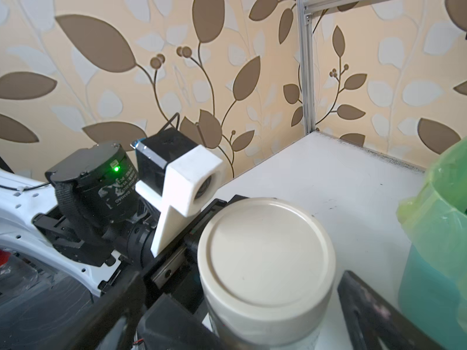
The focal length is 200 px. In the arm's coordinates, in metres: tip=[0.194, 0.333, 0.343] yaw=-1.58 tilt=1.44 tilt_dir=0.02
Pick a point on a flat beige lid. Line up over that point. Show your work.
Flat beige lid: pixel (266, 255)
Where the gripper would land: (244, 292)
Error right in the picture ~ 0.013 m
Error up in the picture ~ 0.019 m
Picture right, in the arm's axes = (cos(yaw), sin(yaw)) = (cos(-1.58), sin(-1.58)) = (-0.009, -1.000)
Picture up, in the arm's axes = (-sin(yaw), cos(yaw)) = (1.000, -0.009)
Move = error right * picture right + error up * picture up = 0.013 * (-0.009, -1.000) + 0.019 * (1.000, -0.009) = (0.019, -0.013) m
Goal = tip + move = (0.194, 0.333) + (0.019, -0.013) = (0.213, 0.320) m
Distance to move = sqrt(0.019**2 + (-0.013)**2) = 0.023 m
Already lined up (within 0.02 m)? 0.023 >= 0.02, so no
